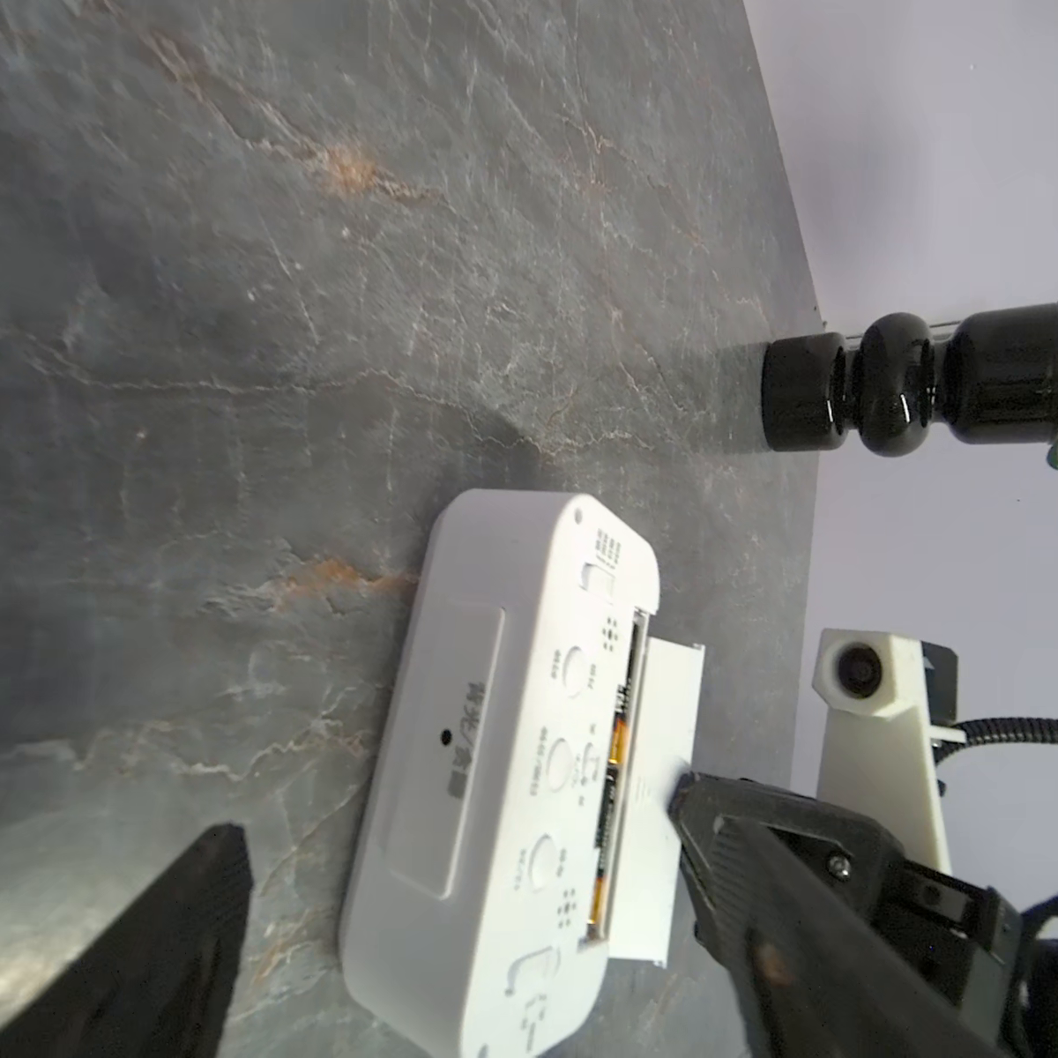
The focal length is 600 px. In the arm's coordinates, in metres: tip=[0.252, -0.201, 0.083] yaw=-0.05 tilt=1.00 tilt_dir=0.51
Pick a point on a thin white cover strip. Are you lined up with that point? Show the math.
Thin white cover strip: pixel (658, 826)
Where the gripper would land, going straight down: (235, 759)
Offset right in the picture ≈ 0.112 m
Offset up in the picture ≈ -0.041 m
Picture right, in the arm's axes = (cos(yaw), sin(yaw)) = (cos(-0.05), sin(-0.05)) = (0.999, -0.050)
Picture up, in the arm's axes = (-sin(yaw), cos(yaw)) = (0.050, 0.999)
Move = offset right · picture right + offset up · picture up = 0.112 · (0.999, -0.050) + (-0.041) · (0.050, 0.999) = (0.110, -0.047) m
Target = tip + move = (0.252, -0.201) + (0.110, -0.047) = (0.362, -0.248) m
Length of the move = √(0.110² + (-0.047)²) = 0.120 m
Lined up (within 0.02 m)? 0.120 ≥ 0.02, so no
